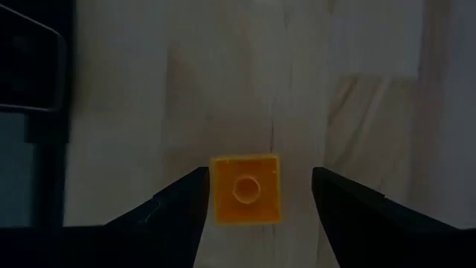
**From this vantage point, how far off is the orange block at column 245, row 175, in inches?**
From the lens, the orange block at column 245, row 175 is about 4.4 inches away.

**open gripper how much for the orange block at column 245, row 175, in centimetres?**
Measured across, the orange block at column 245, row 175 comes to 3.0 centimetres.

